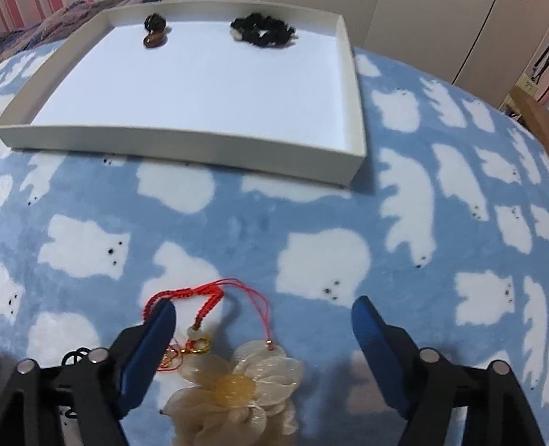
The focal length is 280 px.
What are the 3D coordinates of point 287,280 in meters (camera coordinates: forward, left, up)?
(0.159, -0.008, -0.033)

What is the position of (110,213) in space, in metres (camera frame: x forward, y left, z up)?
(0.163, 0.111, 0.007)

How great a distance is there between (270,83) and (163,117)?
101mm

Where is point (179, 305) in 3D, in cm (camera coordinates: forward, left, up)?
(14.5, 5.3, -4.7)

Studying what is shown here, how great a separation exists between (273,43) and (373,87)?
0.390ft

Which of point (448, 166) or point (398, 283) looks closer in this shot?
point (398, 283)

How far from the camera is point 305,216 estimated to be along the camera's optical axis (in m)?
0.178

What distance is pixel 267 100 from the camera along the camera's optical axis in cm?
21.9

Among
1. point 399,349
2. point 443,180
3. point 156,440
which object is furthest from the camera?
point 443,180

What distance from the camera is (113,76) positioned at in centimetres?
22.4

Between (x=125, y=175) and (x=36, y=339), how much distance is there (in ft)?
0.441

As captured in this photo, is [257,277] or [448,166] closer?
[257,277]

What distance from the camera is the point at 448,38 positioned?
0.692 m

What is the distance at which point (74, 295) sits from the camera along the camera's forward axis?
0.450ft

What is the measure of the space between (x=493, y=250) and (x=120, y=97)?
1.172 ft

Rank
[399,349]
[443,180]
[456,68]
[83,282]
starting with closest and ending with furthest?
[399,349]
[83,282]
[443,180]
[456,68]

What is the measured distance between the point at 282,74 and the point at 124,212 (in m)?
0.187

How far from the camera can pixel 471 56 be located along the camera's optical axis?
714 mm

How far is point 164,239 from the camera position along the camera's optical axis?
161 millimetres

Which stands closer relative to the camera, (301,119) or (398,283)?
(398,283)

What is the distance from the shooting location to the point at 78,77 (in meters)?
0.223

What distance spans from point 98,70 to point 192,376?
12.24 inches

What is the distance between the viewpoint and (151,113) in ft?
0.668
